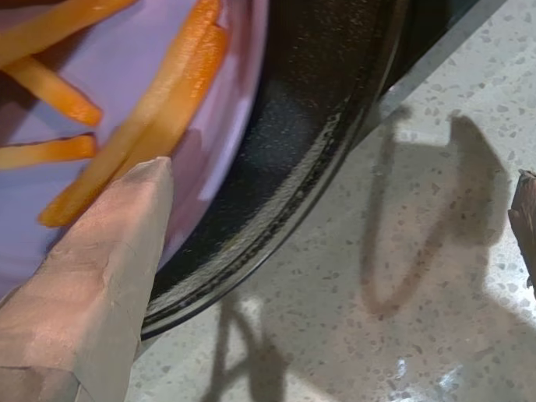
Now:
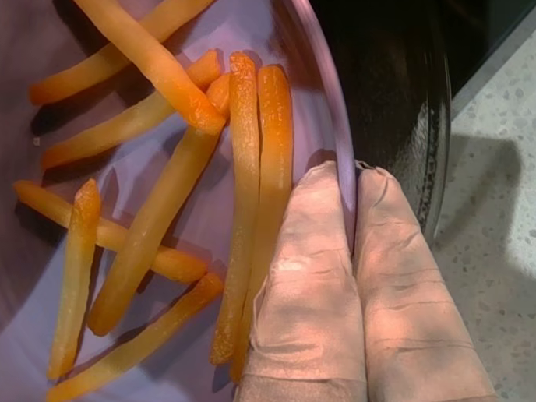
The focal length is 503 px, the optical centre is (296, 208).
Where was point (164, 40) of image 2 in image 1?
out of view
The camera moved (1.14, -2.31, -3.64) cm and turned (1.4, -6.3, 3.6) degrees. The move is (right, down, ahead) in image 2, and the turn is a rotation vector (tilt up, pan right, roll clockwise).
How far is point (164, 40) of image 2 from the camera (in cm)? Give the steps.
Match in image 1: out of view, so can't triangulate
Estimated depth ~ 16.7 cm
